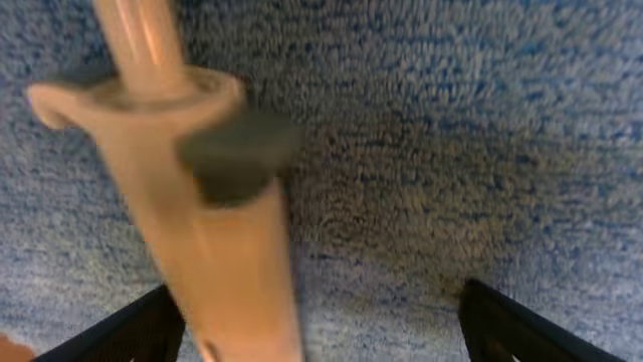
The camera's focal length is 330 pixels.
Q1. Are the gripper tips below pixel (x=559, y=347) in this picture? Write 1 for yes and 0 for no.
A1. 0

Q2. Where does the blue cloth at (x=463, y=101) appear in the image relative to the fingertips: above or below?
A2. above

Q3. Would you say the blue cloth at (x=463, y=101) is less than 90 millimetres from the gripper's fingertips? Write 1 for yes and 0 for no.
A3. 1

